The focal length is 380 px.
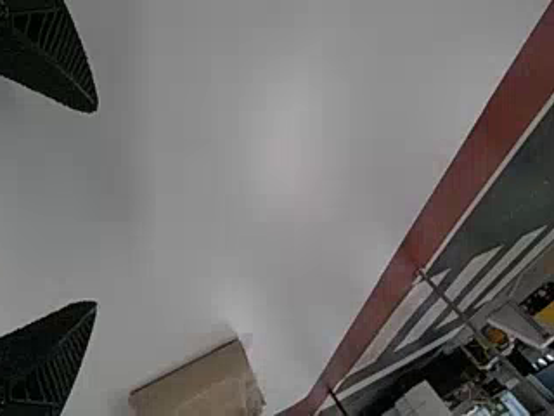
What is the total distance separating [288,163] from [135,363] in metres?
0.32

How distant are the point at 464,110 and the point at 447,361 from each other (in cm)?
931.3

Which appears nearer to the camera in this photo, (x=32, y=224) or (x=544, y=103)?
(x=32, y=224)

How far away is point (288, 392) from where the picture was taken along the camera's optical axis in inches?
35.47

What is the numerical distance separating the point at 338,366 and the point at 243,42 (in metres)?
5.00

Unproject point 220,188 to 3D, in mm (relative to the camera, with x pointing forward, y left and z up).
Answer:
(327, 50, 18)

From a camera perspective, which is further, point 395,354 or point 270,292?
point 395,354

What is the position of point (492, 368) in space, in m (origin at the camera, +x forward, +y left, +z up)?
(8.448, -4.628, -3.460)

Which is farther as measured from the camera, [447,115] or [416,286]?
[416,286]

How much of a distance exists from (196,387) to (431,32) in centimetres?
49.9

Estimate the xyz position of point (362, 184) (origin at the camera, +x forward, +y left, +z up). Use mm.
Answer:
(438, -97, 27)

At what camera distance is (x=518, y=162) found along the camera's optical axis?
9.999 feet

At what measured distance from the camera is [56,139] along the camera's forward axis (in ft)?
0.73

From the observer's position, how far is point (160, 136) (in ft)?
0.85

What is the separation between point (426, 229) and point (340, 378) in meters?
3.17

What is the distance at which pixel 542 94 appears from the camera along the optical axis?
2.44 metres

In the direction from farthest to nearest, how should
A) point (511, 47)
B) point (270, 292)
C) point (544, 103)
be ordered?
1. point (544, 103)
2. point (270, 292)
3. point (511, 47)

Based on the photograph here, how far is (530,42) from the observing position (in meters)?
1.96

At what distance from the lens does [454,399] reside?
27.379 ft

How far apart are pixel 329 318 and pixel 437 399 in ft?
26.98

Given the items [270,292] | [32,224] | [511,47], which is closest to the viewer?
[32,224]

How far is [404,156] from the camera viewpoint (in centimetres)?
44.0

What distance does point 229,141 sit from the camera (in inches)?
11.64
